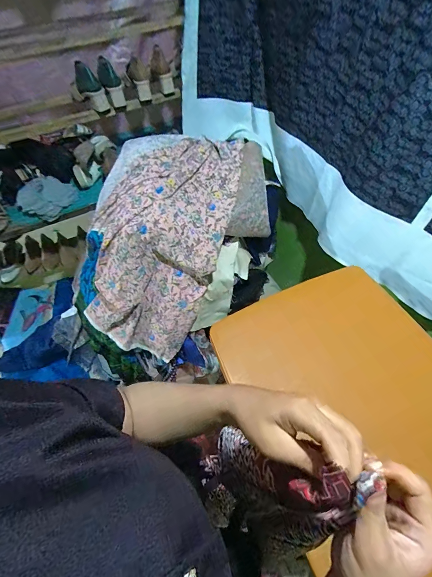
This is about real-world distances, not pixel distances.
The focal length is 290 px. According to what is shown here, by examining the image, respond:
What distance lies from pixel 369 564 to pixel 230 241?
0.82 metres

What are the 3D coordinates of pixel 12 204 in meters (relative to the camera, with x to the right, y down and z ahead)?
(-0.751, -0.309, 1.052)

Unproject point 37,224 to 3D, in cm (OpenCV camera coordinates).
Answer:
(-66.0, -23.8, 105.4)

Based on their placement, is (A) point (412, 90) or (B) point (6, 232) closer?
(A) point (412, 90)

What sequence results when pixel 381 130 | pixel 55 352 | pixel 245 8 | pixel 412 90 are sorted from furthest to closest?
pixel 55 352 → pixel 245 8 → pixel 381 130 → pixel 412 90

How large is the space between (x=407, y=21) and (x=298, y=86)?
392 millimetres

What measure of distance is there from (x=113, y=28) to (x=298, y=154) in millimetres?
733

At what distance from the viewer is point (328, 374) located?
616 mm

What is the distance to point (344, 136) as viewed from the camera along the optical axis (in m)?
0.79

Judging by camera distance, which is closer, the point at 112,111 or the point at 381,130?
the point at 381,130

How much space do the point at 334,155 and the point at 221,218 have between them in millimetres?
389

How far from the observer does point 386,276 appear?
2.797ft

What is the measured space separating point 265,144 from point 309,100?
1.061 feet

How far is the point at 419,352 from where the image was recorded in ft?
1.86

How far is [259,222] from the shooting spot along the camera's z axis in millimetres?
910

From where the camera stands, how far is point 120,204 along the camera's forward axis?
81.5 cm

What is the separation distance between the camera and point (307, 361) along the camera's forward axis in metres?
0.62

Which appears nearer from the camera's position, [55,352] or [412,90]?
[412,90]

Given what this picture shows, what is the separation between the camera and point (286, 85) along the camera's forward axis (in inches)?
36.61

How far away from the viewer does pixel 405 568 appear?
0.637 ft

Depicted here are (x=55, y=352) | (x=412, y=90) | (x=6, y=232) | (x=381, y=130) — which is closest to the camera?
(x=412, y=90)

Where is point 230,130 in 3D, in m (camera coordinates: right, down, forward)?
(0.058, -0.633, 1.141)

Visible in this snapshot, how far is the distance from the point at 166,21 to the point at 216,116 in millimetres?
330
